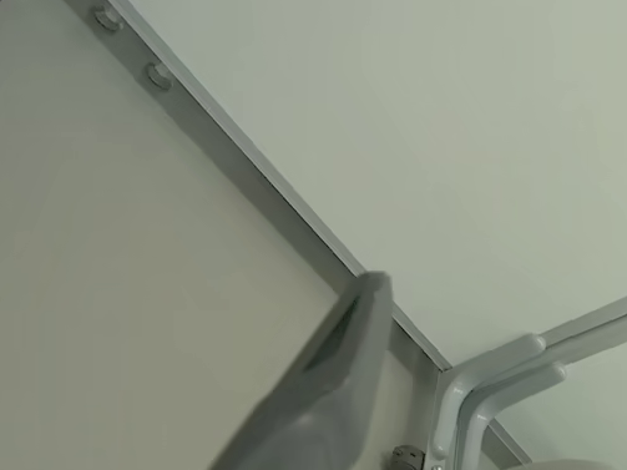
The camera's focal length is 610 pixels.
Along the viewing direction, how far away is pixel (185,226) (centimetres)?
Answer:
81
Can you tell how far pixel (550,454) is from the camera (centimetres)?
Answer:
101
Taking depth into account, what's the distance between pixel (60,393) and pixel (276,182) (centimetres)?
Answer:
37
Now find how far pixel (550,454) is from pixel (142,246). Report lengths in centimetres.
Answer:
74
